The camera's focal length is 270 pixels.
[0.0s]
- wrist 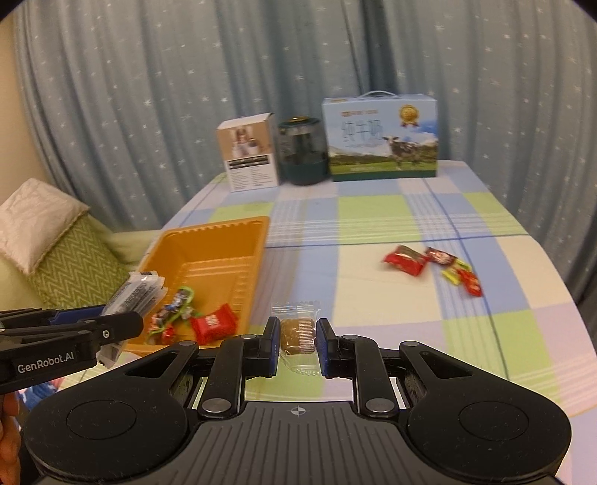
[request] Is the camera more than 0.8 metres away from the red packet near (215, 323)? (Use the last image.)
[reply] no
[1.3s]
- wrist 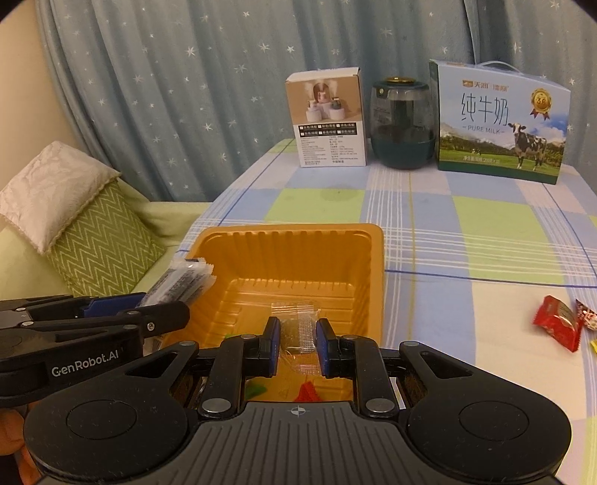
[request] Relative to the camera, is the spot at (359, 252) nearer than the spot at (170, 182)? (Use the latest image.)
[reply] yes
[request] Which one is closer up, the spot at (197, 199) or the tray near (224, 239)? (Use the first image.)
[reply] It's the tray near (224, 239).
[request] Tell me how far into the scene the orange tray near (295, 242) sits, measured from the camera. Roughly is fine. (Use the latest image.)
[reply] Roughly 0.31 metres.
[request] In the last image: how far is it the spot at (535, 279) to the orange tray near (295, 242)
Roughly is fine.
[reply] Approximately 0.31 metres.
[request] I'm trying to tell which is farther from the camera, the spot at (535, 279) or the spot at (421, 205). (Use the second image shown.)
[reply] The spot at (421, 205), it's more distant.
